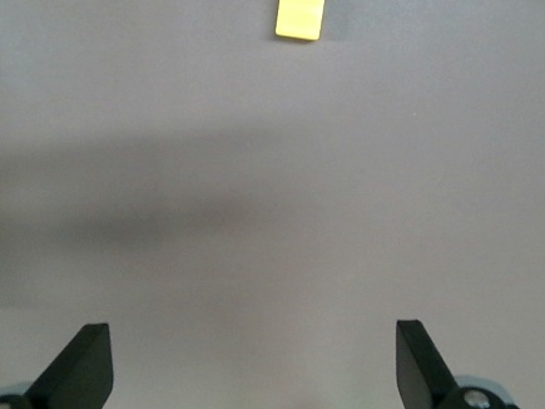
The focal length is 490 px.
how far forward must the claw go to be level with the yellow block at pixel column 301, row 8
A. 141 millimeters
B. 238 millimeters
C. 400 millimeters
C. 400 millimeters
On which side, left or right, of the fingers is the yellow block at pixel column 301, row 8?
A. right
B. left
A. right
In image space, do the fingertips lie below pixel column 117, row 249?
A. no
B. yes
B. yes
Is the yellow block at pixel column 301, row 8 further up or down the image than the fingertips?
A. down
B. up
B. up
